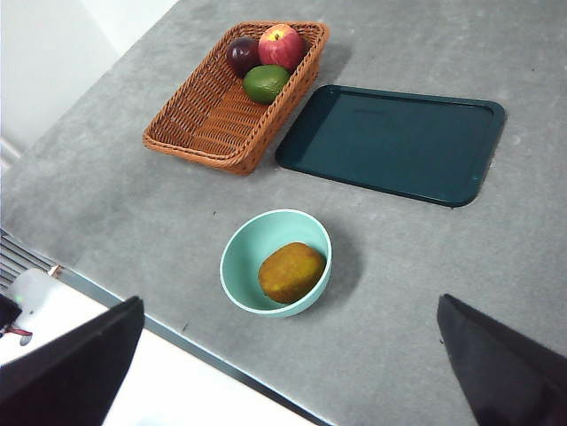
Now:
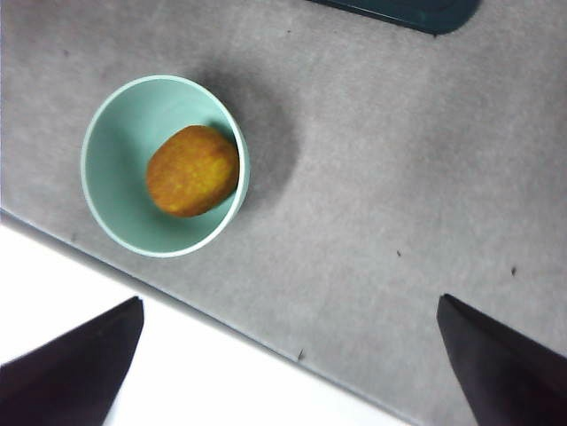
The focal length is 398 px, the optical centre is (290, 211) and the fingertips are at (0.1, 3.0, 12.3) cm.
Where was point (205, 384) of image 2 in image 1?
out of view
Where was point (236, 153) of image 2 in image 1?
[324, 259]
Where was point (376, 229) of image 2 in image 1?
[422, 323]
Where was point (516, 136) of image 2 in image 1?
[516, 262]
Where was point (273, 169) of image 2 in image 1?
[344, 280]
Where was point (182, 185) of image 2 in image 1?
[286, 272]
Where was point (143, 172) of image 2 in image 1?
[253, 275]
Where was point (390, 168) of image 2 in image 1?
[429, 281]
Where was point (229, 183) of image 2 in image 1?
[315, 276]
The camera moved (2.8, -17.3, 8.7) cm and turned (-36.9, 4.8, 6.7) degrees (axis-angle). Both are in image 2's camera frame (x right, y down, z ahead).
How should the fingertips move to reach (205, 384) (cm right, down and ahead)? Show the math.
In image 1: out of view, so can't triangulate
Estimated depth ≈ 32.6 cm
Right of the camera ≈ -6.9 cm
Down from the camera ≈ 14.0 cm
From the fingertips = (right, down, depth) − fingertips = (-6.9, 14.0, 32.6) − (0.1, 3.0, 12.3) = (-7.0, 11.0, 20.3) cm
Between the fingers? no
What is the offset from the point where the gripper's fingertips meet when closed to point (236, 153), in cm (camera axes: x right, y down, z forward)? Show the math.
In image 1: (324, 259)
Lens distortion: small
Corrected for the turn = (324, 259) rotated by (36.9, -4.8, -6.7) degrees = (281, -21)
Parallax in y = -21 − 153 = -174 px
Pixels from centre = -21 − 211 = -232 px
Depth = (focal length × move down − pixels from centre × move ahead) / parallax = (398 × (-17.3) − (-232) × 8.7) / (-174) = (-6885.4 − (-2018.4)) / (-174) = -4867 / (-174) = 28.0 cm
Right of the camera = (x − centre x) × depth / focal length = (236 − 290) × 28.0 / 398 = -3.8 cm
Down from the camera = (y − centre y) × depth / focal length = (153 − 211) × 28.0 / 398 = -4.1 cm
From the fingertips = (right, down, depth) − fingertips = (-3.8, -4.1, 28.0) − (0.1, 3.0, 12.3) = (-3.9, -7.1, 15.7) cm
Between the fingers? no
